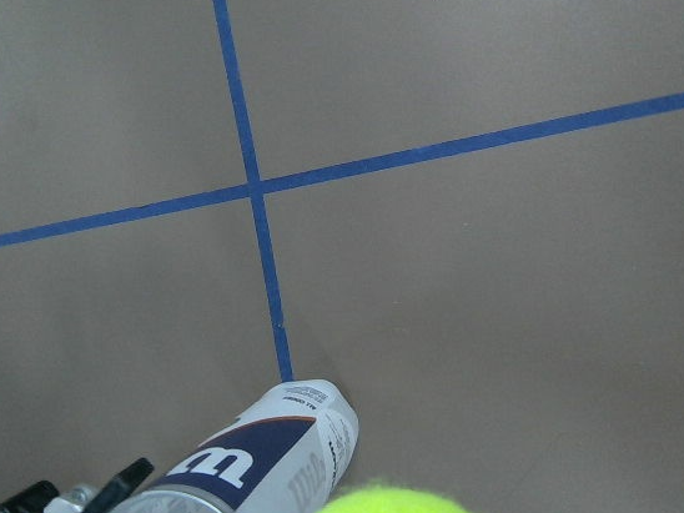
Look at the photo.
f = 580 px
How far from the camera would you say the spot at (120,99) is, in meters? The spot at (120,99) sits about 0.448 meters away.
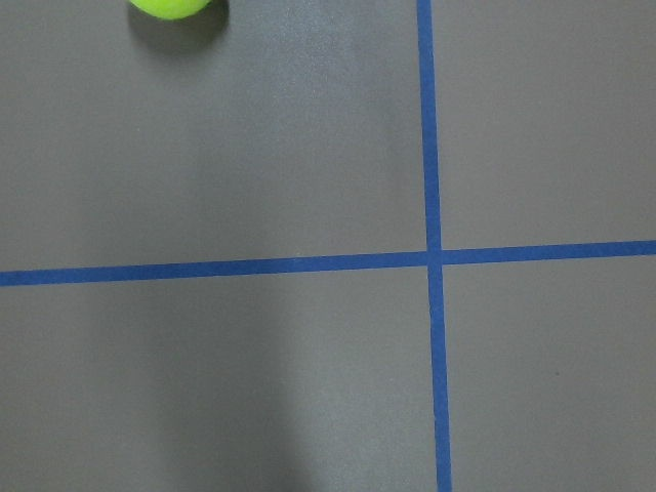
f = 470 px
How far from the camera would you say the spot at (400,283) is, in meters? The spot at (400,283) sits about 0.328 meters away.
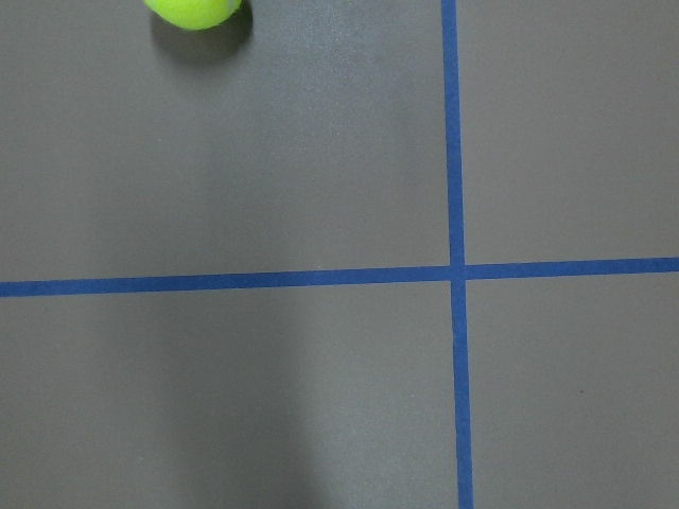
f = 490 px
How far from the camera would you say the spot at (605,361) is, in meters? The spot at (605,361) sits about 0.337 meters away.
